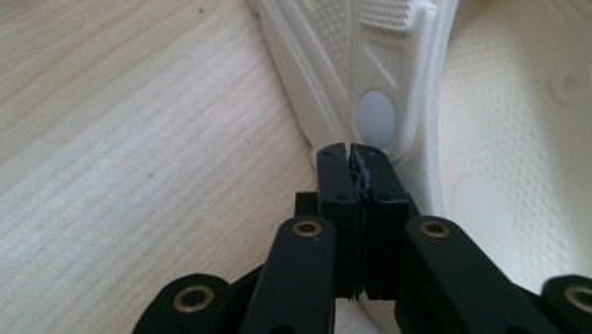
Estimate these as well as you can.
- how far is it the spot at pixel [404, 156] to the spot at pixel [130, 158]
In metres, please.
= 0.098
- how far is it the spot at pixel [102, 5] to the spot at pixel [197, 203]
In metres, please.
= 0.086
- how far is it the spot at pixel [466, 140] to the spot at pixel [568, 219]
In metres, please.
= 0.061
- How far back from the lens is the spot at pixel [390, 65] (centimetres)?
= 9.2
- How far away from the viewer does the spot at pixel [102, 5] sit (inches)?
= 5.6
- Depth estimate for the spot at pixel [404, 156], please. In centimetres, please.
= 9.6
